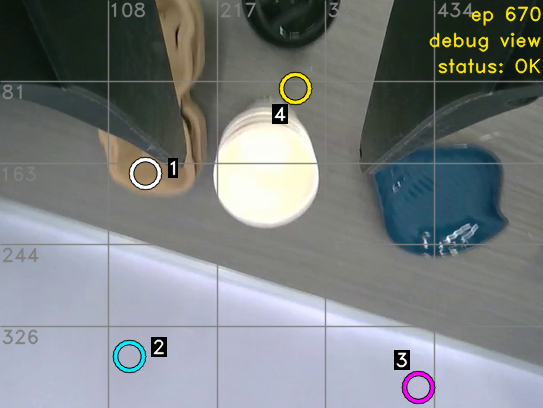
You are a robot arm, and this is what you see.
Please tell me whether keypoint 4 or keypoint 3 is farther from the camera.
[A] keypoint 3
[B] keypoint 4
[A]
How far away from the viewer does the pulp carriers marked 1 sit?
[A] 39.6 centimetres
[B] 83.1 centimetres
[A]
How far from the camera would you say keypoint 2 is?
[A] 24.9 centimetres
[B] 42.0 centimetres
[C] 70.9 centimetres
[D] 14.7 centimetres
[B]
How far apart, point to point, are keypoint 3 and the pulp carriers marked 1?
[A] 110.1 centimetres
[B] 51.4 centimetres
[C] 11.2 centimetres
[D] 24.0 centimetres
[B]
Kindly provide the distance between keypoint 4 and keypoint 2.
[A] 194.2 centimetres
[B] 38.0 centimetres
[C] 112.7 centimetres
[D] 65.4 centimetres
[B]
